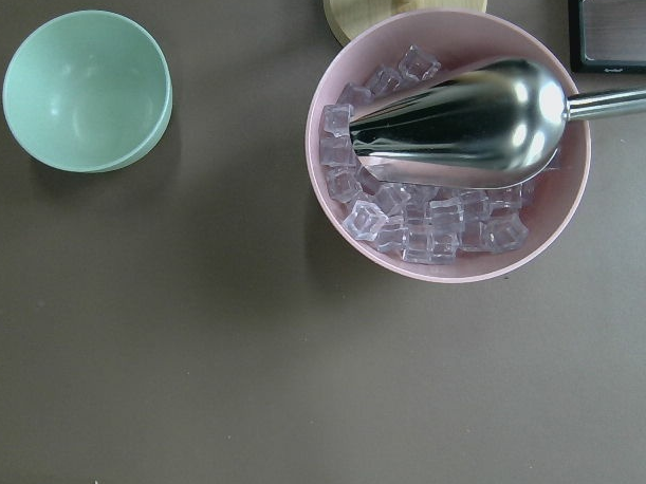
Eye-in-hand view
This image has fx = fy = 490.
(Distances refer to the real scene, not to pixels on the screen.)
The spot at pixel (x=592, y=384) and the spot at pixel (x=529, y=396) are 2.2 inches apart.
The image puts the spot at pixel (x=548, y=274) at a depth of 16.7 inches.
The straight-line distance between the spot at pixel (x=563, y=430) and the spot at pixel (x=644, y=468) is 2.9 inches.
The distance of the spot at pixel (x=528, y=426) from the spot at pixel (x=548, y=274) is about 5.1 inches.
